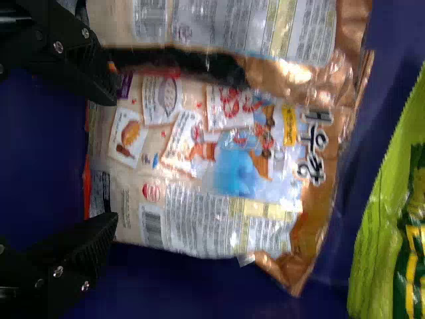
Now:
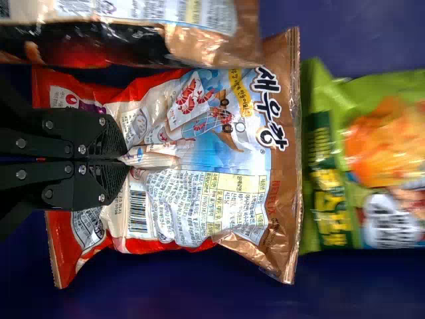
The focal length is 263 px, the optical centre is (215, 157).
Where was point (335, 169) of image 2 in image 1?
out of view
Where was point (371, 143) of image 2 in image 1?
out of view
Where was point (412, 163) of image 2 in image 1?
out of view
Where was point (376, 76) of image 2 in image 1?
out of view
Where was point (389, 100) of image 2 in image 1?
out of view
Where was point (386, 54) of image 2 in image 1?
out of view
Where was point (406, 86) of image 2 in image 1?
out of view
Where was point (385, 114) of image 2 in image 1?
out of view
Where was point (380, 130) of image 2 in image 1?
out of view
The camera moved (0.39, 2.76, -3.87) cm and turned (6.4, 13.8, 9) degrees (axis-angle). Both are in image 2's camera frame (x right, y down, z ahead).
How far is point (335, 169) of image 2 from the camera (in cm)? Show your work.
In image 1: out of view, so can't triangulate
Estimated depth ≈ 19.4 cm
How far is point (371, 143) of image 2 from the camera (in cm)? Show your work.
In image 1: out of view, so can't triangulate
Estimated depth ≈ 19.0 cm
